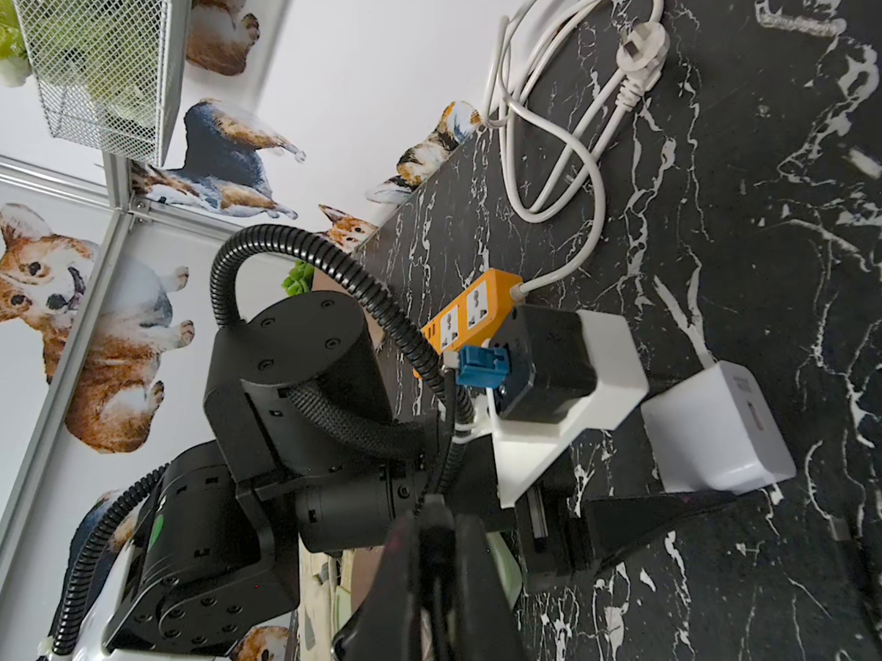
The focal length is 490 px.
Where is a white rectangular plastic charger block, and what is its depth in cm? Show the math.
Position in the image: (712, 431)
Edge pixels: (653, 453), (770, 414)
Span in pixels = √((770 - 653)² + (453 - 414)²) = 123 px
Actual span ≈ 5.6 cm
Depth = focal length · actual span / span in pixels = 490 · 5.6 / 123 = 22.3 cm
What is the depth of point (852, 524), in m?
0.198
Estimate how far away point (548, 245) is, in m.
0.426
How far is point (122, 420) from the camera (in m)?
0.826
